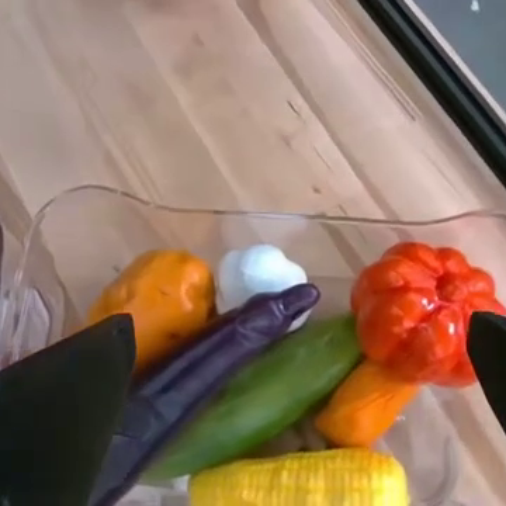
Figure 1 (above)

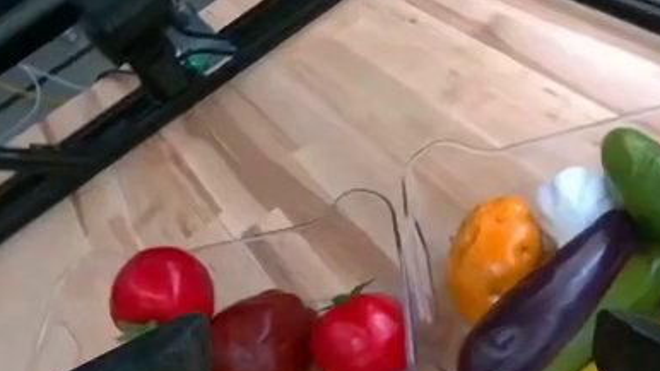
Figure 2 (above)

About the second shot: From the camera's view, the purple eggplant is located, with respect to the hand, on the right.
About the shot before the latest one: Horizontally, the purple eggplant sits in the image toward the left.
